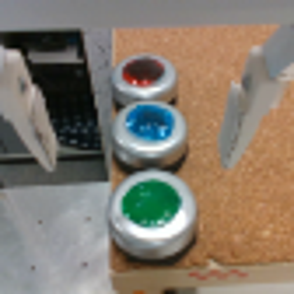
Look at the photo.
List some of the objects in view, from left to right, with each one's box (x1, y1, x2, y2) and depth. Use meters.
silver round push button: [108, 172, 196, 259], 0.264 m
silver round push button: [112, 52, 178, 105], 0.365 m
silver round push button: [112, 102, 189, 168], 0.314 m

